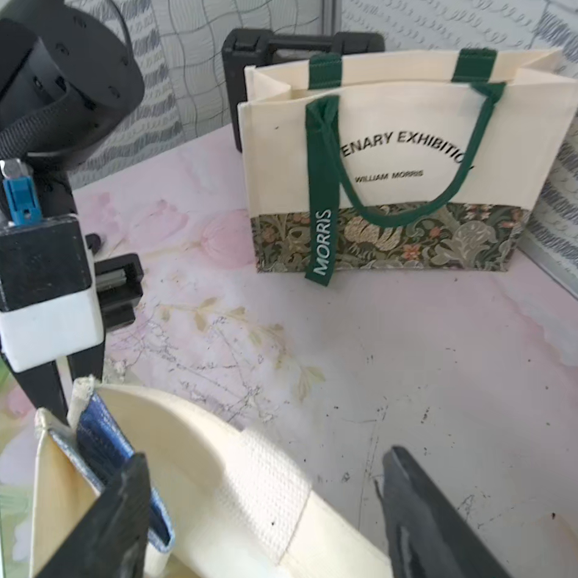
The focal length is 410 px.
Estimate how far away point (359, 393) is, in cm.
47.3
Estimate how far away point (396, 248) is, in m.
0.560
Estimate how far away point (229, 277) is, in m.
0.589
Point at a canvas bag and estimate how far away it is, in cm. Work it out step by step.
Pixel: (399, 150)
Opposite edges: (245, 176), (558, 150)
Span in pixels = √((558 − 245)² + (176 − 150)²) = 314 px
Actual span ≈ 33.7 cm
Distance = focal length × actual span ÷ span in pixels = 410 × 33.7 ÷ 314 = 44.0 cm
